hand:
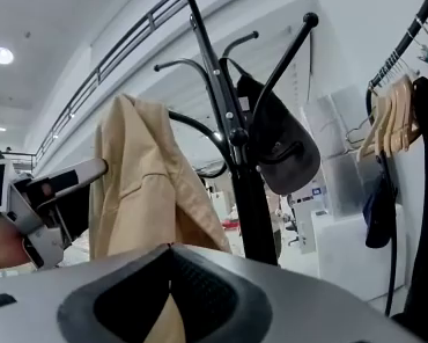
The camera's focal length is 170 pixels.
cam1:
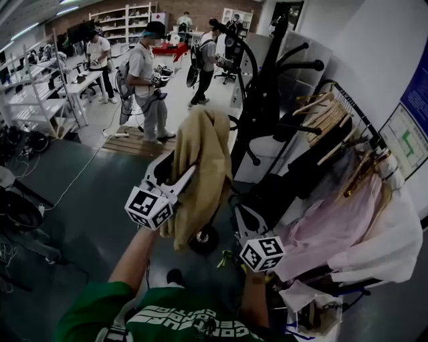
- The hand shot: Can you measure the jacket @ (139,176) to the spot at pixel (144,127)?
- 0.07 meters
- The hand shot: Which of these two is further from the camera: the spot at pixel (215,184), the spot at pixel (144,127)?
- The spot at pixel (215,184)
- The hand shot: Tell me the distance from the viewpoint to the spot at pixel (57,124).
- 3.11 meters
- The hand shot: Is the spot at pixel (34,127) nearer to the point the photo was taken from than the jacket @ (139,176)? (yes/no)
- No
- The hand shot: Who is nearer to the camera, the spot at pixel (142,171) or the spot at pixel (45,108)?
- The spot at pixel (142,171)
